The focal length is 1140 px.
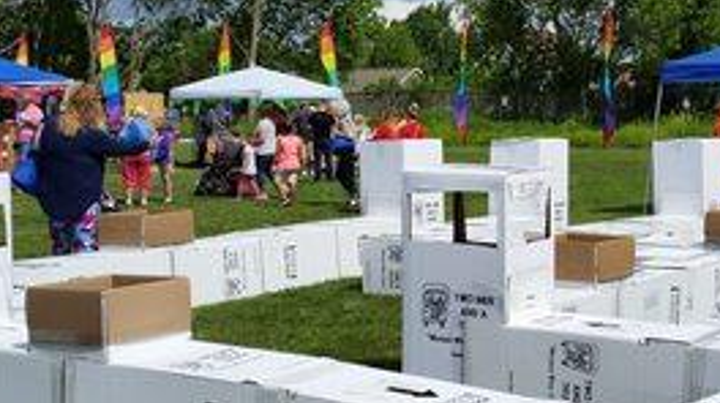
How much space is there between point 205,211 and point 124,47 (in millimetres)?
49216

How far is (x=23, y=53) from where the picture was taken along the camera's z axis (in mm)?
32162

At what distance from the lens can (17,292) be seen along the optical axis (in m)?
6.64

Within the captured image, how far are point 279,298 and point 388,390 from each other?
189 inches

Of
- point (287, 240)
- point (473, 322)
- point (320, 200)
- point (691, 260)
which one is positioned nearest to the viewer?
point (473, 322)

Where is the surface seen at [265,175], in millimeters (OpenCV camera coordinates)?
(-1456, -419, 18439)

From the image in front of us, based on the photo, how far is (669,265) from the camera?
23.5 ft

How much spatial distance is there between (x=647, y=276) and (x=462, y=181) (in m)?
2.08

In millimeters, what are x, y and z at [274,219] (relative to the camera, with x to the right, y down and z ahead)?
(-1032, 211, 14359)

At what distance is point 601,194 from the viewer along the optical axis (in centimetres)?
1762

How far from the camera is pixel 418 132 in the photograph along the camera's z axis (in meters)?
15.5

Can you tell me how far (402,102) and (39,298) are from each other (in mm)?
42903

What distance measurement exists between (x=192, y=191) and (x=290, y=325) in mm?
11112

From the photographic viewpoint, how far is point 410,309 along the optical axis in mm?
5738

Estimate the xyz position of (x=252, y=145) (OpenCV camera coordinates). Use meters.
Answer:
(-1.58, -0.85, 17.47)

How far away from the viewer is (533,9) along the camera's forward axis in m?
56.4

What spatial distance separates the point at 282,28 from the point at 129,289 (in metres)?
55.3

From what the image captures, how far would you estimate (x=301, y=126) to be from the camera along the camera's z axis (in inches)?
871

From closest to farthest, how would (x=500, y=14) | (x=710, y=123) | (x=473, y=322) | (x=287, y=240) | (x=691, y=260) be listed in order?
(x=473, y=322) < (x=691, y=260) < (x=287, y=240) < (x=710, y=123) < (x=500, y=14)

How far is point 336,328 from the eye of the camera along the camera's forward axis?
7856 millimetres

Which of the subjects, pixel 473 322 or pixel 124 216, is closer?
pixel 473 322

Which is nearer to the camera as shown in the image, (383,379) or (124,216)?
(383,379)

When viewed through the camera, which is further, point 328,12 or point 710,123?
point 328,12
